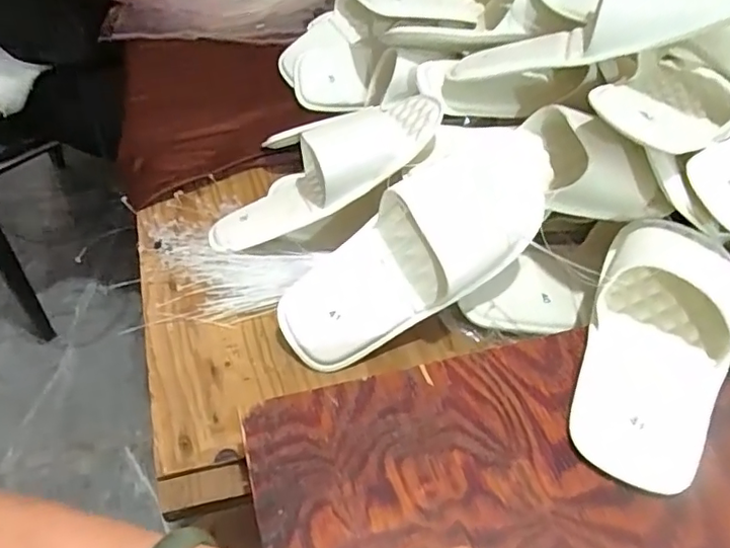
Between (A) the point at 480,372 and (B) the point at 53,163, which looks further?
(B) the point at 53,163

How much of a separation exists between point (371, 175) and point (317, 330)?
13.7 centimetres

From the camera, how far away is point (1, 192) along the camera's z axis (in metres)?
1.361

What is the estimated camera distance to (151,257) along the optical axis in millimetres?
517

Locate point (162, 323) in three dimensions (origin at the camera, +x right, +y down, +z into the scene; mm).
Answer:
(-166, 41, 471)

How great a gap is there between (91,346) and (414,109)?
0.925 meters

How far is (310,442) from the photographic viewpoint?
35.4 cm

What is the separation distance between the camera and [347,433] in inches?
14.18

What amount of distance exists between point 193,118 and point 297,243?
0.798 ft

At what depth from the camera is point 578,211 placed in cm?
48.7

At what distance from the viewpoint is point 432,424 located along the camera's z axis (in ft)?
1.211

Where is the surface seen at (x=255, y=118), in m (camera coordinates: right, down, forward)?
(-0.134, -0.191, 0.708)

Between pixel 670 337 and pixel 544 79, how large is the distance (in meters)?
0.300

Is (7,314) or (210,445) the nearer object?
(210,445)

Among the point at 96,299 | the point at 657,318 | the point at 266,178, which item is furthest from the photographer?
the point at 96,299

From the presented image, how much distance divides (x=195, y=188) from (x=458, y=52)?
12.00 inches

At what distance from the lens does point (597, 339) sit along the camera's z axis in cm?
41.4

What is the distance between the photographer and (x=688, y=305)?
0.438 metres

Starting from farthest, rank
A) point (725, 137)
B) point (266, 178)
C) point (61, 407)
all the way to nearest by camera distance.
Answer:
point (61, 407), point (266, 178), point (725, 137)

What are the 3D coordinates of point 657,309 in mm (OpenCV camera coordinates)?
(217, 26, 433)

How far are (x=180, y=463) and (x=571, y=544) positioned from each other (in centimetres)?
24.9

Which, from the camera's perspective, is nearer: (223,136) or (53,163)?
(223,136)

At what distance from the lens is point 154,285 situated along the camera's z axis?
0.504m
